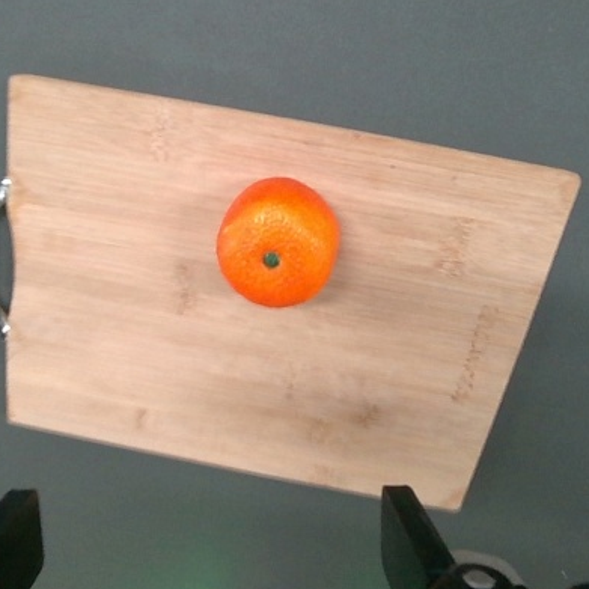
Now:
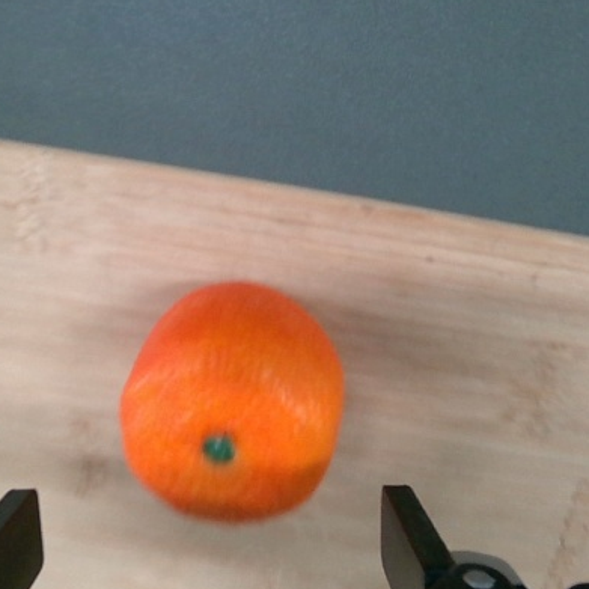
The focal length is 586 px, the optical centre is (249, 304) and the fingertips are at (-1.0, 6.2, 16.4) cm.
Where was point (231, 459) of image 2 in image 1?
[277, 264]
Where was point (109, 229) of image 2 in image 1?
[205, 147]
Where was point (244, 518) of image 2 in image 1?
[284, 302]
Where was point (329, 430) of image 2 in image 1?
[330, 253]
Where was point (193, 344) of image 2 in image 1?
[258, 203]
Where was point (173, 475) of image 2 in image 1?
[247, 273]
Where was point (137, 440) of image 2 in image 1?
[226, 257]
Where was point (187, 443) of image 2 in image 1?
[254, 256]
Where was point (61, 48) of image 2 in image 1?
[176, 38]
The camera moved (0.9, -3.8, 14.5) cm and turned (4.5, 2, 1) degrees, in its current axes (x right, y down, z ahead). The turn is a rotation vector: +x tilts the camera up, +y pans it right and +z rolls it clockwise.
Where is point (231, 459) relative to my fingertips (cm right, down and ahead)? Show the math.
In image 1: (277, 264)
Lens distortion: small
Without the rotation = (277, 264) rotated by (-4.5, -2, -1) degrees = (256, 310)
Disparity in y = 310 - 459 = -149 px
Pixels from centre = 310 - 304 = 6 px
Depth = (focal length · move down - pixels from centre · move ahead) / disparity = (586 · (-3.8) - 6 · 14.5) / (-149) = (-2226.8 - 87) / (-149) = -2313.8 / (-149) = 15.5 cm
Right of the camera = (x - centre x) · depth / focal length = (231 - 249) · 15.5 / 586 = -0.5 cm
Down from the camera = (y - centre y) · depth / focal length = (459 - 304) · 15.5 / 586 = 4.1 cm
Offset = (right, down, depth) - fingertips = (-0.5, 4.1, 15.5) - (-1.0, 6.2, 16.4) = (0.5, -2.1, -0.9) cm
Between the fingers? no
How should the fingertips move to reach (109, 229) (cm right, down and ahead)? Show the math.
In image 1: (205, 147)
Lens distortion: small
Without the rotation = (205, 147) rotated by (-4.5, -2, -1) degrees = (183, 196)
Disparity in x = 183 - 109 = 74 px
Pixels from centre = 183 - 249 = -66 px
Depth = (focal length · move right - pixels from centre · move ahead) / disparity = (586 · 0.9 - (-66) · 14.5) / 74 = (527.4 - (-957)) / 74 = 1484.4 / 74 = 20.1 cm
Right of the camera = (x - centre x) · depth / focal length = (109 - 249) · 20.1 / 586 = -4.8 cm
Down from the camera = (y - centre y) · depth / focal length = (229 - 304) · 20.1 / 586 = -2.6 cm
Offset = (right, down, depth) - fingertips = (-4.8, -2.6, 20.1) - (-1.0, 6.2, 16.4) = (-3.8, -8.8, 3.7) cm
Between the fingers? no
